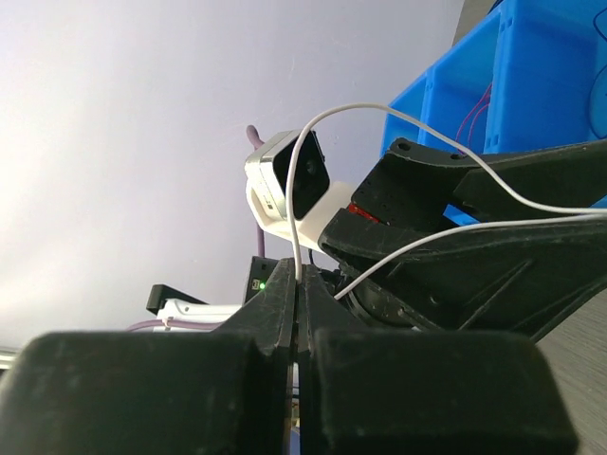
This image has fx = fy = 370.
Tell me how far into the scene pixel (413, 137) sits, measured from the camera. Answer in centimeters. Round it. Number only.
69
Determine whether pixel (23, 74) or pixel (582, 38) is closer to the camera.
pixel (582, 38)
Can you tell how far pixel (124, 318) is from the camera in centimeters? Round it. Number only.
80
